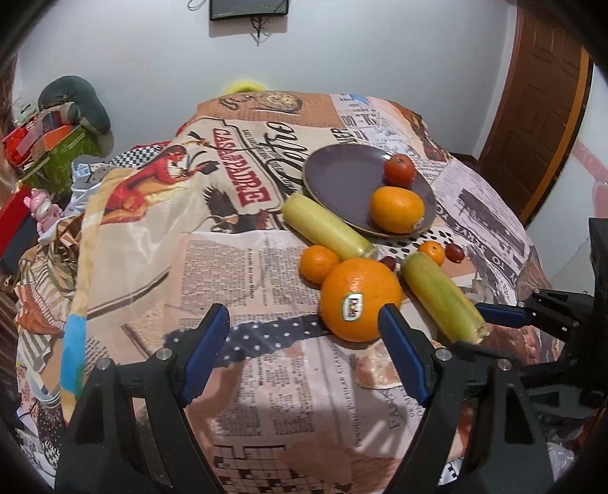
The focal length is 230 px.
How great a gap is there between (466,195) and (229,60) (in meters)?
1.26

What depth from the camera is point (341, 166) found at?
32.8 centimetres

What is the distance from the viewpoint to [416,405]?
131 mm

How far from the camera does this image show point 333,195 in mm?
287

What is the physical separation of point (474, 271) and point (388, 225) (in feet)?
0.45

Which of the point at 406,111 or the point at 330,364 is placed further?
the point at 406,111

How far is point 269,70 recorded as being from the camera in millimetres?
1013

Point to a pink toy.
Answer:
(43, 207)

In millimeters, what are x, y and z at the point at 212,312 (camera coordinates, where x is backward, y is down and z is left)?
(-98, 31, 42)

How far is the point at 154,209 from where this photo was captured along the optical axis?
24.0 cm

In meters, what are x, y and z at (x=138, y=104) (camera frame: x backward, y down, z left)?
(-0.896, -0.803, 0.954)

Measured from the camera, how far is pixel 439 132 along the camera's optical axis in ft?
5.01

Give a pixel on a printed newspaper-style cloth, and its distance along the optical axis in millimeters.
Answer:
(236,274), 209 millimeters

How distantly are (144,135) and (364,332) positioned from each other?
1.54m

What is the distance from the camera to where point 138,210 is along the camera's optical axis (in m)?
0.23

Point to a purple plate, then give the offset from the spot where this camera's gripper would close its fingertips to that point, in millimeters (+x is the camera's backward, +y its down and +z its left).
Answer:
(342, 178), offset (-184, -127, -52)

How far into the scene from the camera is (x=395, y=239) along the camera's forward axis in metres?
0.26

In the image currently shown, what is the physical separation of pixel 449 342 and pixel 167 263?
281mm

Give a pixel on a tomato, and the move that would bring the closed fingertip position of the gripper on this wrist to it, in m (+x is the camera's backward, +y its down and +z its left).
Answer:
[399, 170], offset (-0.162, -0.137, -0.130)

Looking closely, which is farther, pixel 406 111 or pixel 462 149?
pixel 462 149

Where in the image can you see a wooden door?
(532, 113)

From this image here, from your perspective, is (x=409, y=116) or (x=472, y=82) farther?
(x=472, y=82)
